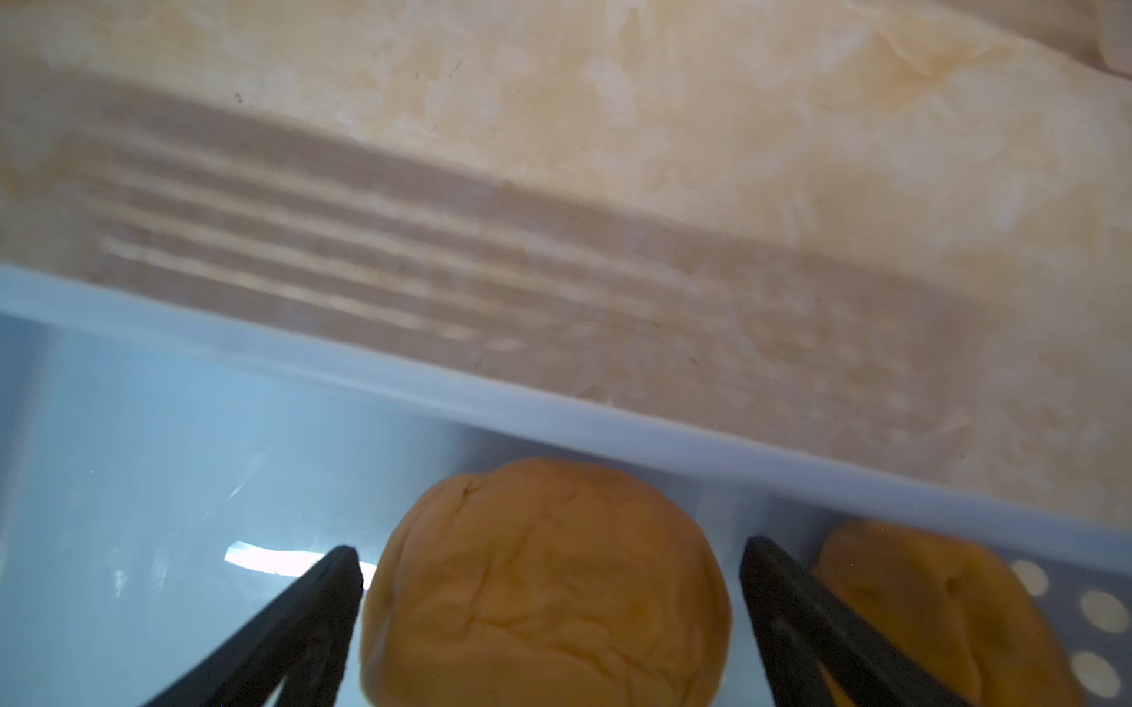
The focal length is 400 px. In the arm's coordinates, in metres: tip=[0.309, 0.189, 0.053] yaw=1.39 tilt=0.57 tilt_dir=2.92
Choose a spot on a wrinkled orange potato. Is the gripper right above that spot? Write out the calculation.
Wrinkled orange potato: pixel (546, 613)
Spot straight below the gripper: (554, 566)
Gap right in the image ≈ -0.002 m
Gap up in the image ≈ -0.003 m
Image right, in the arm's axes = (cos(yaw), sin(yaw)) = (cos(1.39), sin(1.39)) = (0.180, 0.984)
Image up, in the arm's axes = (-sin(yaw), cos(yaw)) = (-0.984, 0.180)
Move = gap right × image right + gap up × image up = -0.002 × (0.180, 0.984) + (-0.003) × (-0.984, 0.180) = (0.003, -0.003) m
Target = tip + move = (0.309, 0.189) + (0.003, -0.003) = (0.312, 0.186) m
Length of the move = √(0.003² + (-0.003)²) = 0.004 m
Lined up (within 0.02 m)? 0.004 < 0.02, so yes
